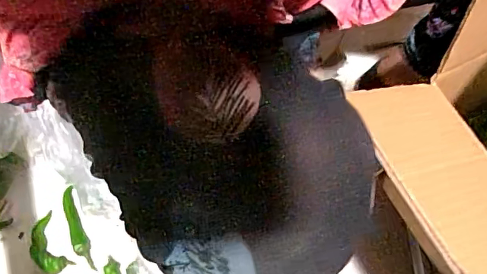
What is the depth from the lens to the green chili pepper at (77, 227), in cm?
61.2
